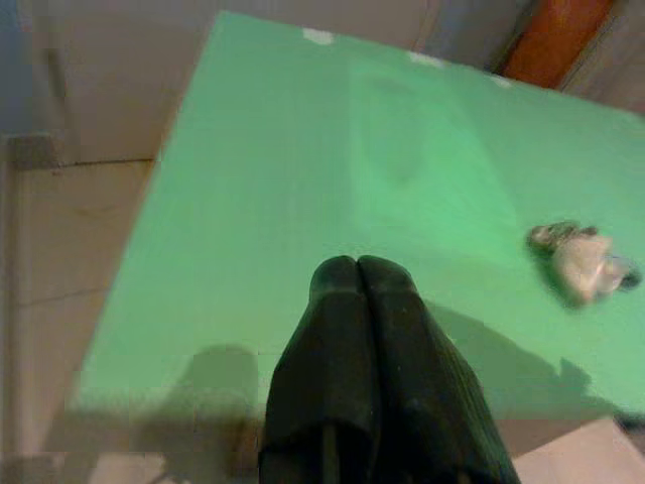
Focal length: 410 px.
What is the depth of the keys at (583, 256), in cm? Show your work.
Physical size ≈ 5.8 cm
Endpoints: (556, 223), (612, 291)
Apparent size = sqrt((612 - 556)^2 + (291 - 223)^2) = 88 px
Depth = focal length * physical size / apparent size = 410 * 5.8 / 88 = 27.0 cm
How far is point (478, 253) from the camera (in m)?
0.266
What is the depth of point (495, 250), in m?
0.273
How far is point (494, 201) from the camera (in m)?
0.318
